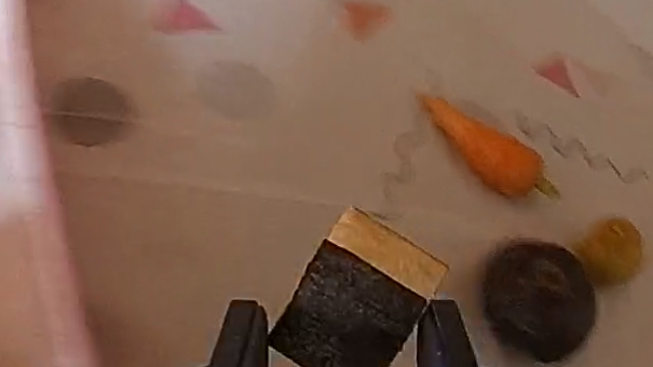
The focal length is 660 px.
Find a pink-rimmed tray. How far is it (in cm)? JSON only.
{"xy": [25, 84], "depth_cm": 18.1}
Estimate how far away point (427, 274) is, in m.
0.115
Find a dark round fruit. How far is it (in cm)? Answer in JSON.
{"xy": [540, 298], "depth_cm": 20.2}
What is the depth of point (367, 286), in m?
0.113
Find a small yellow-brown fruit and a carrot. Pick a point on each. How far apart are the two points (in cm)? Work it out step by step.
Small yellow-brown fruit: pixel (610, 250), depth ~ 22.9 cm
Carrot: pixel (484, 146), depth ~ 25.2 cm
Offset across the image ~ 5.9 cm
Depth offset = 25.2 - 22.9 = 2.3 cm
Straight-line distance = sqrt(offset across the image**2 + depth offset**2) = sqrt(5.9**2 + 2.3**2) = 6.3 cm
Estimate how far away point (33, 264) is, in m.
0.176
